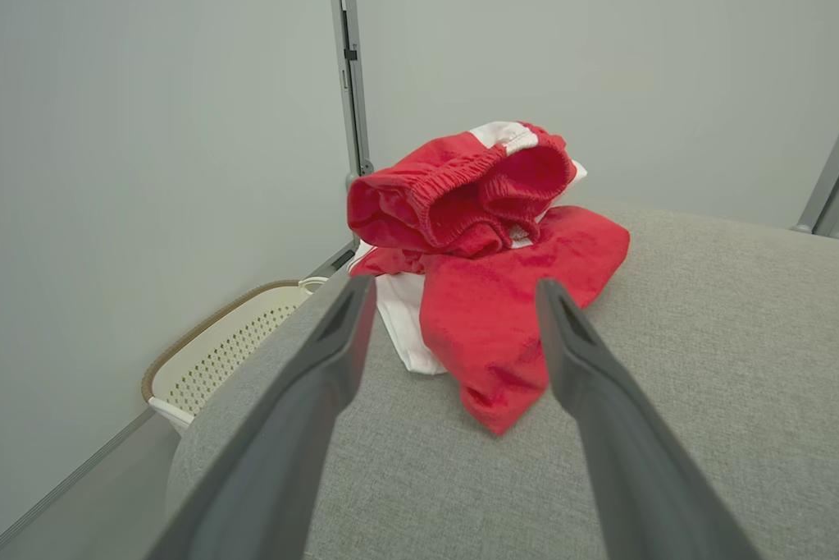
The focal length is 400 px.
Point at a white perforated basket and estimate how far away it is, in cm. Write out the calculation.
Position in the image: (193, 366)
Edges: (156, 410), (277, 281)
Span in the image = √((277 − 156)² + (410 − 281)²) = 177 px
True span ≈ 26.6 cm
Distance from the camera = focal length × true span ÷ span in the image = 400 × 26.6 ÷ 177 = 60.1 cm
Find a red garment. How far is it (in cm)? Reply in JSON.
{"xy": [478, 299], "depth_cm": 27.2}
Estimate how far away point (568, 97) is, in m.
0.80
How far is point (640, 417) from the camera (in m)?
0.07
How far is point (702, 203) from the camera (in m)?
0.80
